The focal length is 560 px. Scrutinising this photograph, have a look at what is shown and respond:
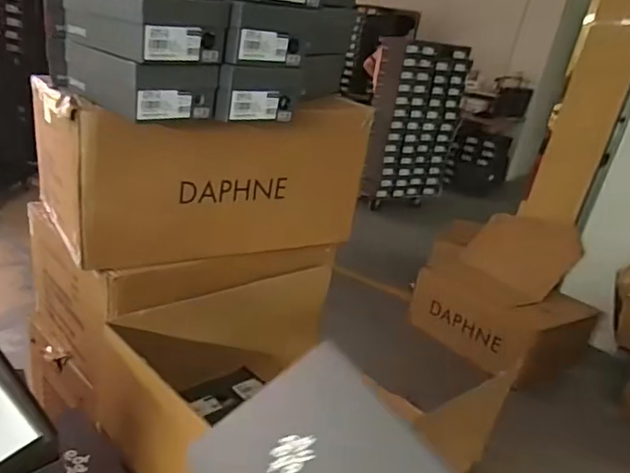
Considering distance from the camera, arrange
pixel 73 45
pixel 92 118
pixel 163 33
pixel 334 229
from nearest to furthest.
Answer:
1. pixel 163 33
2. pixel 92 118
3. pixel 73 45
4. pixel 334 229

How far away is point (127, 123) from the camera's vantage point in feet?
3.218

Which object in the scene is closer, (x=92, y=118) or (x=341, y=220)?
(x=92, y=118)

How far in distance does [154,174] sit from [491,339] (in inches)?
82.86

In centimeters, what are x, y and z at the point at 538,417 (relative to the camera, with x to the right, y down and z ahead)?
(87.9, 74.4, 246.5)

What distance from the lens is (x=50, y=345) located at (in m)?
1.303

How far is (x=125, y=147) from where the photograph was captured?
0.995 meters

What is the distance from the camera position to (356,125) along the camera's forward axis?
1269 mm

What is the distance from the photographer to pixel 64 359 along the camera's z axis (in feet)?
4.178

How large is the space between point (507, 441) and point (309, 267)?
4.587ft

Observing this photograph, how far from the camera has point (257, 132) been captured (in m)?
1.142

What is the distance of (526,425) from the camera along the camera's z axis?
244.0cm

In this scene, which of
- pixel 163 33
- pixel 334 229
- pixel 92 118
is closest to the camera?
pixel 163 33

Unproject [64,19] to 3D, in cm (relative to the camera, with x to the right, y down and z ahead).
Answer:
(-48.5, -42.1, 102.1)

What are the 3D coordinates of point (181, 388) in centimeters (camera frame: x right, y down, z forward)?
(-29.1, 32.6, 115.6)

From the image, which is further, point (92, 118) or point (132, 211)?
point (132, 211)

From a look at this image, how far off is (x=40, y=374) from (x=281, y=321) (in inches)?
28.01

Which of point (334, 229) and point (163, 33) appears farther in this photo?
point (334, 229)

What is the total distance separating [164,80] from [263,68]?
17.5 centimetres

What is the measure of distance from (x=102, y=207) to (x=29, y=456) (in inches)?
20.37

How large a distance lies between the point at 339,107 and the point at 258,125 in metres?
0.196

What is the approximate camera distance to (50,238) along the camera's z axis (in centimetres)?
131.5

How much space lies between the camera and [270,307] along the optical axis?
53.69 inches
